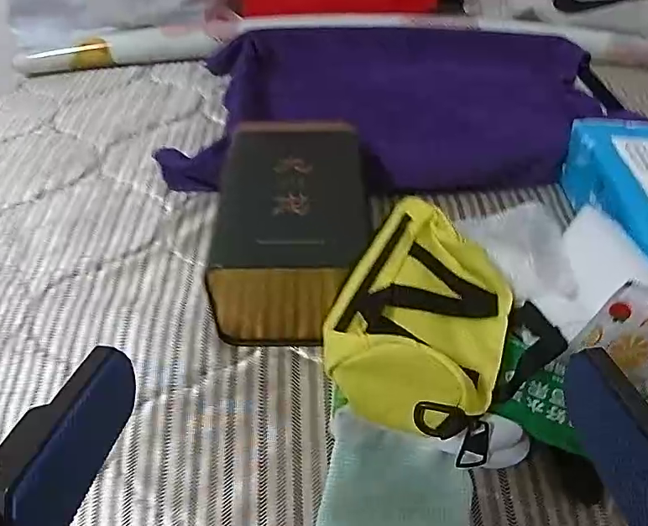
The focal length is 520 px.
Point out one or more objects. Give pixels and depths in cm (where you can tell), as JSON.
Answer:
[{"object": "dark tin box", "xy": [284, 230], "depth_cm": 24.1}, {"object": "table", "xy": [40, 259], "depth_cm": 31.3}, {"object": "clear plastic wrapper", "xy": [514, 237]}, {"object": "purple cloth", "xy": [409, 106], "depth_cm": 42.4}, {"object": "mint-green folded cloth", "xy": [394, 502], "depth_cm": 19.9}, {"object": "yellow pouch", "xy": [412, 321], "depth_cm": 20.9}]

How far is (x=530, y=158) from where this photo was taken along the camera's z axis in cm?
33.8

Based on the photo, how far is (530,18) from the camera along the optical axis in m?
0.504

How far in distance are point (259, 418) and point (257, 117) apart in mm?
236

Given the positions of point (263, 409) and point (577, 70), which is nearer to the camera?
point (263, 409)

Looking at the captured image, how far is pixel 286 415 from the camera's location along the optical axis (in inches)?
9.68

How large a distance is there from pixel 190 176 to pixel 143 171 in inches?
2.23

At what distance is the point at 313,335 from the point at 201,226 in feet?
0.393

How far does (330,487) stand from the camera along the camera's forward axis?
202 millimetres

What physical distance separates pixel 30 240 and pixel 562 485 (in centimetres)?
36.1

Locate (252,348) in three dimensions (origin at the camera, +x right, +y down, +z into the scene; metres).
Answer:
(-0.038, 0.046, 0.271)

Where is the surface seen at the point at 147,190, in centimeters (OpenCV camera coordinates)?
(-12.9, -5.0, 35.9)

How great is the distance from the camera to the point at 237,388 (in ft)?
0.837

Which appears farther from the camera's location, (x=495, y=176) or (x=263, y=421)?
(x=495, y=176)

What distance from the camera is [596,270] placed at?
24.7 cm

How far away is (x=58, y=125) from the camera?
0.421 meters

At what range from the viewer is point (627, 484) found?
0.248ft

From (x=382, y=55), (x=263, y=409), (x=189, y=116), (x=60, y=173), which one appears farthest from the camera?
(x=382, y=55)
